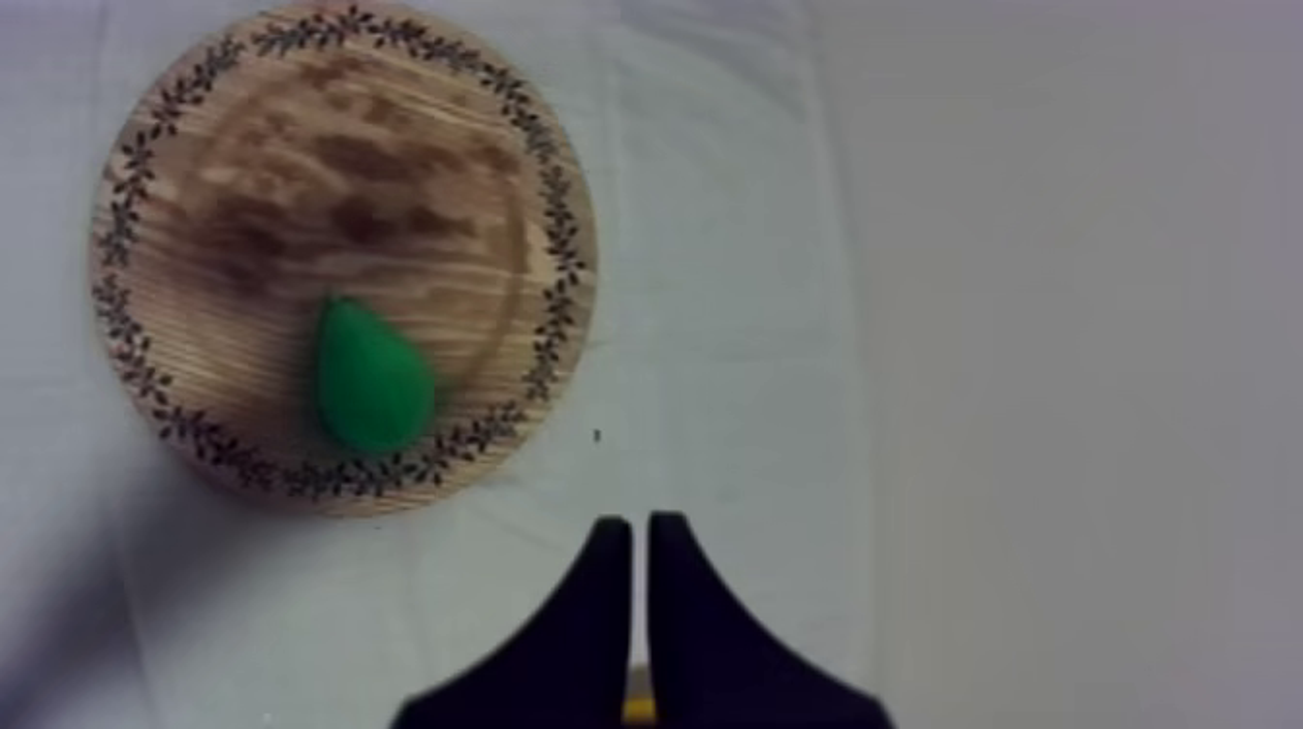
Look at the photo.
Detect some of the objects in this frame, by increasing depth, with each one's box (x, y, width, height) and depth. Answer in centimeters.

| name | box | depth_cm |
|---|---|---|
| green teardrop-shaped object | [314, 297, 132, 157] | 34.5 |
| round wooden plate | [91, 2, 504, 514] | 40.4 |
| white cloth | [0, 0, 871, 729] | 51.9 |

